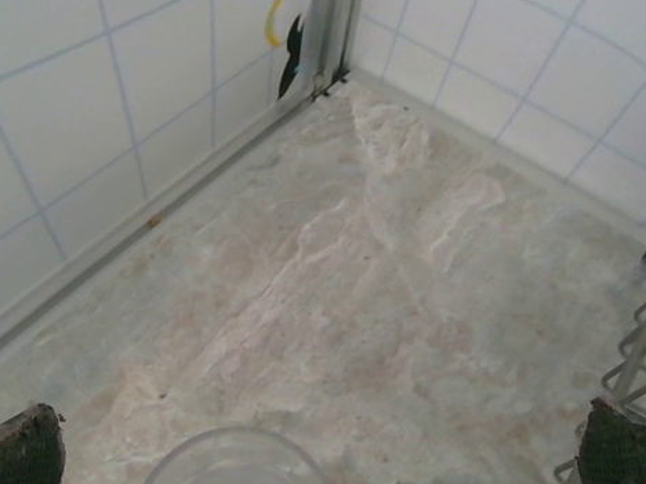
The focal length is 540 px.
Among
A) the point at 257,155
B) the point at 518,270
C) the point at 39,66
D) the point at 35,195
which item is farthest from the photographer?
the point at 257,155

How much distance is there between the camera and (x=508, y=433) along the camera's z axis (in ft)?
1.105

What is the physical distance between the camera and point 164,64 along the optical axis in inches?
15.20

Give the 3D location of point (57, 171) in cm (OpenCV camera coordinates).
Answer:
(-17.7, -4.7, 35.6)

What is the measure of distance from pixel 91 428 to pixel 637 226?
0.449m

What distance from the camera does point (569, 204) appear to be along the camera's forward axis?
461 mm

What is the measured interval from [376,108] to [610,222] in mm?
226

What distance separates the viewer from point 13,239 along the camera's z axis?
14.04 inches

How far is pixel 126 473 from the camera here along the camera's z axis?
29.7 cm

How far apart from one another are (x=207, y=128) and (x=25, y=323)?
217 mm

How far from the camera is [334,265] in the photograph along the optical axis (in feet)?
1.298

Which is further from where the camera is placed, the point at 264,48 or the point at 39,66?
the point at 264,48

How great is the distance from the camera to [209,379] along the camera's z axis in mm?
334

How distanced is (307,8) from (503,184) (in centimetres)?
24.0

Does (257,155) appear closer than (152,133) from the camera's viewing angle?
No

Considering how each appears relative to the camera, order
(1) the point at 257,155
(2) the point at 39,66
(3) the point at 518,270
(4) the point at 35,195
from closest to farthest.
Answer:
(2) the point at 39,66 → (4) the point at 35,195 → (3) the point at 518,270 → (1) the point at 257,155

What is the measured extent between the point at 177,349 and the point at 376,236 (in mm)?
169

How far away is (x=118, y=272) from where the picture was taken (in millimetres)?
370

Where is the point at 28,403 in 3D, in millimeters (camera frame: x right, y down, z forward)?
(-173, 95, 312)

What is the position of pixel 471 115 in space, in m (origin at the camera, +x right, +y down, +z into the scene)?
(0.142, -0.121, 0.520)

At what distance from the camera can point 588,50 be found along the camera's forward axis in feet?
1.380

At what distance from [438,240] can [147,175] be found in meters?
0.240
